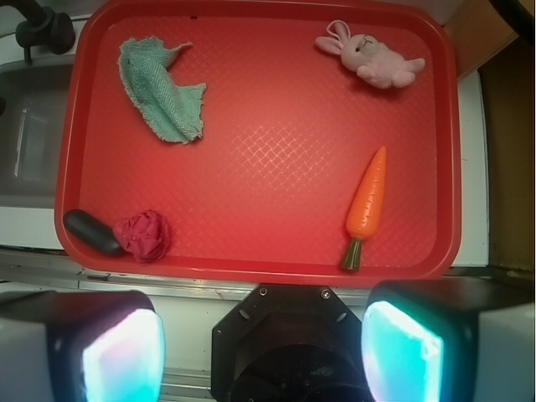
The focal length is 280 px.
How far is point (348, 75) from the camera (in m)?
0.297
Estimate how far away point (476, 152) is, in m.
0.295
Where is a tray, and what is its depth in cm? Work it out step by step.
Position in the image: (252, 268)
Edges: (63, 143), (459, 143)
Size in the image = 459 - 63 = 396 px
Real size ~ 42.0 cm
Depth = focal length * real size / size in the image = 280 * 42.0 / 396 = 29.7 cm
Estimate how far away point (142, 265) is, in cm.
27.4
